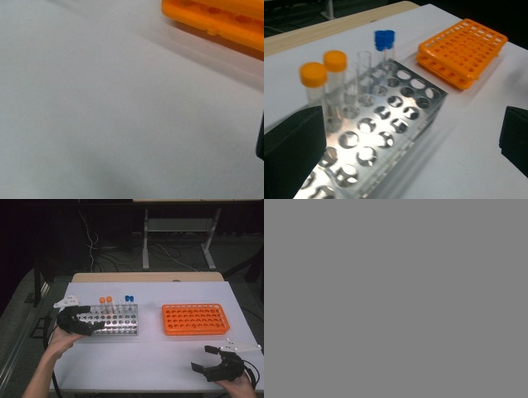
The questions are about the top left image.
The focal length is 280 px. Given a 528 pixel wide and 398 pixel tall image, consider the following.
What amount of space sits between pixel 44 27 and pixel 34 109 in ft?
0.34

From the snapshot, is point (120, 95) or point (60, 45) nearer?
point (120, 95)

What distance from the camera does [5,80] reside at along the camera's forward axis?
23.0 cm

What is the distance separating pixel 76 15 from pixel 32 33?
0.158 feet

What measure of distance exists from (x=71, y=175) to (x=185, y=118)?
8.0cm

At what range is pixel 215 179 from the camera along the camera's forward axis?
15.8 centimetres

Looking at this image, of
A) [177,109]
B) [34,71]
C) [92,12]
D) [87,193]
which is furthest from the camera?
[92,12]

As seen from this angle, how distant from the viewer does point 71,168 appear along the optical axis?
174mm

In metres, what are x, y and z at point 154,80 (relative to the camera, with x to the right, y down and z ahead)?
(0.016, -0.014, 0.205)

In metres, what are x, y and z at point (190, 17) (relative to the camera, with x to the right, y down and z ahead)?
(0.043, -0.062, 0.208)

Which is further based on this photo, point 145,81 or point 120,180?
point 145,81

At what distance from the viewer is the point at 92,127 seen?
7.46 inches

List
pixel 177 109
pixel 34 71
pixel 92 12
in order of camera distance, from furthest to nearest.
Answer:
pixel 92 12
pixel 34 71
pixel 177 109

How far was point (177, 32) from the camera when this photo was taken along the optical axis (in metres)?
0.23

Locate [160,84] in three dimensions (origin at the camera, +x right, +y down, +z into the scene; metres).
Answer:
(0.020, -0.011, 0.201)

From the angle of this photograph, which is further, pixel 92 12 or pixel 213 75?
pixel 92 12

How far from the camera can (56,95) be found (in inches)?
8.32

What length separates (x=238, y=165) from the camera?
0.528 feet

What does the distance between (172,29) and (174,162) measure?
116 mm

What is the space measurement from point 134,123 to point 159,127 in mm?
17

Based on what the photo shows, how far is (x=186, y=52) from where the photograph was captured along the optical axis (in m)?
0.22

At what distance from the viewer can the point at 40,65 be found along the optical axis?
23.4 cm
